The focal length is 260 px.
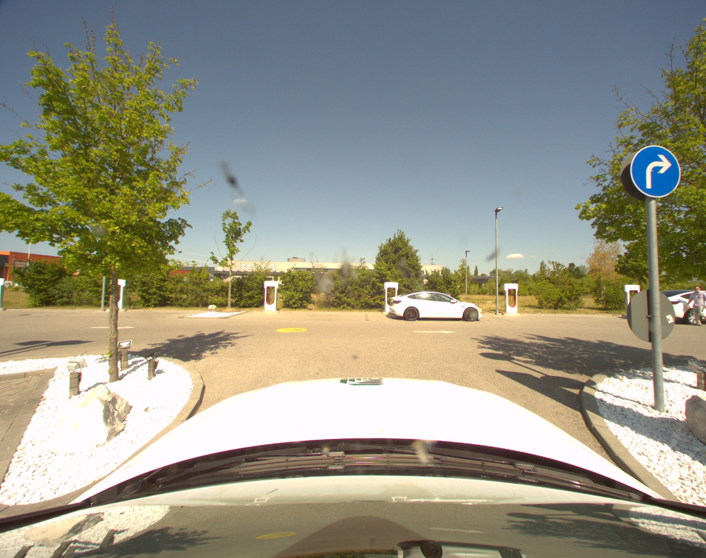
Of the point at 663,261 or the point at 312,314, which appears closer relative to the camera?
the point at 663,261

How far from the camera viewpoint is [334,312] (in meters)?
15.5

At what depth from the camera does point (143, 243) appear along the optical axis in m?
3.35

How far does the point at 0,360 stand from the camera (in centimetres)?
462

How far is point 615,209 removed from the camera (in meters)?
3.91

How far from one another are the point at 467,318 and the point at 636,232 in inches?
365

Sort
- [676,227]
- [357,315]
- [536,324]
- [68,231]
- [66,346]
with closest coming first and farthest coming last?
[676,227] < [68,231] < [66,346] < [536,324] < [357,315]

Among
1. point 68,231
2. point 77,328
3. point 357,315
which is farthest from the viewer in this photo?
point 357,315

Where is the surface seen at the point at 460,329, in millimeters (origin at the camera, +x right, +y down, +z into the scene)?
(3692, 1846, 9454)

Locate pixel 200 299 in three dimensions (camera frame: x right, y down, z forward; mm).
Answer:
(-10800, 1496, 18112)

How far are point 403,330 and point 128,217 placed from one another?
25.5ft

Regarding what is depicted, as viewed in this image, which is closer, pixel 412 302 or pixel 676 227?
pixel 676 227

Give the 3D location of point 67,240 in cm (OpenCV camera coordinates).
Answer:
(-395, -49, 359)

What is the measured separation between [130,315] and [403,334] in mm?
14519

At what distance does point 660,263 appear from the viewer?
354 centimetres

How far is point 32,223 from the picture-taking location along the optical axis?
3.12 metres

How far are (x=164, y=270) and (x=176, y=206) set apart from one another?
1011 millimetres

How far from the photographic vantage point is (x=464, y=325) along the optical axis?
10.9m

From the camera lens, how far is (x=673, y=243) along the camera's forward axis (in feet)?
11.2

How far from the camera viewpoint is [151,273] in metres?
4.05

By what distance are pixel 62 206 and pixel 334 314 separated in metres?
11.8

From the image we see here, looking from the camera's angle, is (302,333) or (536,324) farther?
(536,324)

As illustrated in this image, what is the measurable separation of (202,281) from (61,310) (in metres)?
7.50
